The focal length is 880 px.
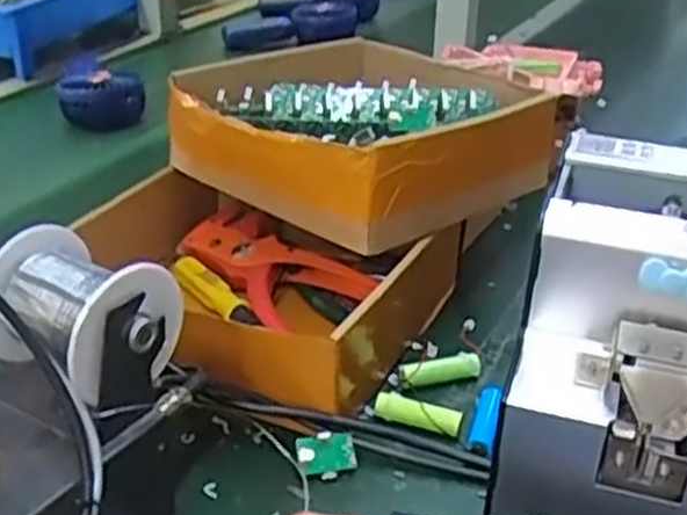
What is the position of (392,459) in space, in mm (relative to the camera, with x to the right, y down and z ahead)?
(26, 108, 472)

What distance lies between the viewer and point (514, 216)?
0.721m

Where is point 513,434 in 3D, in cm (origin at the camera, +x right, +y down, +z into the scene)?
(7.8, 8.1, 40.3)

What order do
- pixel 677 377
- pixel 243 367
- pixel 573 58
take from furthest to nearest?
1. pixel 573 58
2. pixel 243 367
3. pixel 677 377

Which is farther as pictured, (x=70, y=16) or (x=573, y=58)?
(x=70, y=16)

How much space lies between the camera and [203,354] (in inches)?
19.22

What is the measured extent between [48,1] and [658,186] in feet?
3.233

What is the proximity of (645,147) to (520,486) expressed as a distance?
19.3cm

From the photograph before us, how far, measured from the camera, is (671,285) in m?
0.400

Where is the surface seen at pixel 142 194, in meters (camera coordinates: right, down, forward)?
(-0.145, -0.045, 0.639)

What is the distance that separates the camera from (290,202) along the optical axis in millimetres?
537

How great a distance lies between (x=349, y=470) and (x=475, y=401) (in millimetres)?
92

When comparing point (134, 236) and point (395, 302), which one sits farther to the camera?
point (134, 236)

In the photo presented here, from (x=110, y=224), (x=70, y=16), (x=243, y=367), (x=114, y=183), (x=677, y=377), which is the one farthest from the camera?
(x=70, y=16)

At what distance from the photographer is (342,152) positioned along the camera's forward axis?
1.634ft

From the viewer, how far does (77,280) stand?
0.388m

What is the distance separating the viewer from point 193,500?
0.449m

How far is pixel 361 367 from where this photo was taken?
0.540 m

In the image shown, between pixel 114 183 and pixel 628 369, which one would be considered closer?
pixel 628 369

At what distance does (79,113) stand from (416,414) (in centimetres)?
56.1

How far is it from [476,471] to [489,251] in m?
0.256

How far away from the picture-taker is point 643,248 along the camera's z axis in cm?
40.3
